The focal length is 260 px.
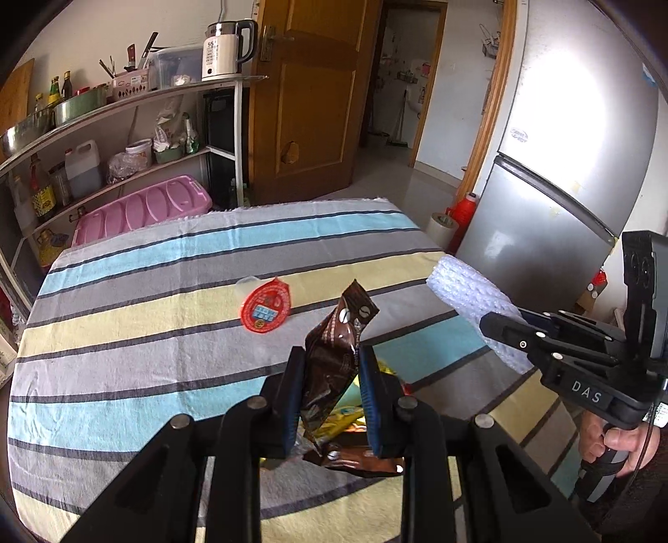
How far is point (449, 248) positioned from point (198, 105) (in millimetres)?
1347

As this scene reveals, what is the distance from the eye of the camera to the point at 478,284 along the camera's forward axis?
163 mm

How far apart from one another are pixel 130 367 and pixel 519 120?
3.060ft

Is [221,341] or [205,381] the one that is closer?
[205,381]

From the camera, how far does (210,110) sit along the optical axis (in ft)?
2.925

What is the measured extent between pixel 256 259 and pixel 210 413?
0.558 ft

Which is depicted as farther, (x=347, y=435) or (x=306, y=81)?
(x=306, y=81)

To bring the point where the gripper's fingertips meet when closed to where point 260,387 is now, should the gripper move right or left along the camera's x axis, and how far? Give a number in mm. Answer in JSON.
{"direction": "left", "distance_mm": 50}

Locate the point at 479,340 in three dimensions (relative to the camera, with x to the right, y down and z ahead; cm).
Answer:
(15.1, 5.4, 22.5)

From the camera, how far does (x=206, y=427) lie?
68mm

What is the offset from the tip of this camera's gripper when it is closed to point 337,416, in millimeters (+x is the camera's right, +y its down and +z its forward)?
(5, 43, 10)

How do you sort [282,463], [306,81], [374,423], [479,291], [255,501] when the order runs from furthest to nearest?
1. [306,81]
2. [479,291]
3. [282,463]
4. [374,423]
5. [255,501]

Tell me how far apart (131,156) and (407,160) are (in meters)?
2.656

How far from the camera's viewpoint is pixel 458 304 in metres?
0.170

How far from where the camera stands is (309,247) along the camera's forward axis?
297mm

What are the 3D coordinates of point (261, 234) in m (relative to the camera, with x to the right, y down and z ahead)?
(-0.086, -0.066, 0.306)

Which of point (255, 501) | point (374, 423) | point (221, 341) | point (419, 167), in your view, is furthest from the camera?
point (419, 167)

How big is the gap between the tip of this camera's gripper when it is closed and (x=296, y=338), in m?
0.082

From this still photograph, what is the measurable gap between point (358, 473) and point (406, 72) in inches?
154.70

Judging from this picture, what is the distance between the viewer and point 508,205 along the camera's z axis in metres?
0.610

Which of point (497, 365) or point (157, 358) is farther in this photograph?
point (497, 365)

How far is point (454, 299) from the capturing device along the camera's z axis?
0.171 m

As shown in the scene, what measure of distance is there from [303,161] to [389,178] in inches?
39.75

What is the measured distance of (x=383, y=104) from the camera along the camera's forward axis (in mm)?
2639

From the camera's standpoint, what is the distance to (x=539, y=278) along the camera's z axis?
24.61 inches

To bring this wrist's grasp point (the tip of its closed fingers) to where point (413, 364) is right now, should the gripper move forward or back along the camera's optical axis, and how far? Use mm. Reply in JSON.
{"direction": "forward", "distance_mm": 70}

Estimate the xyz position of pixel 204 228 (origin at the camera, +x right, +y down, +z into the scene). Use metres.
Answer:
(-0.165, -0.077, 0.301)
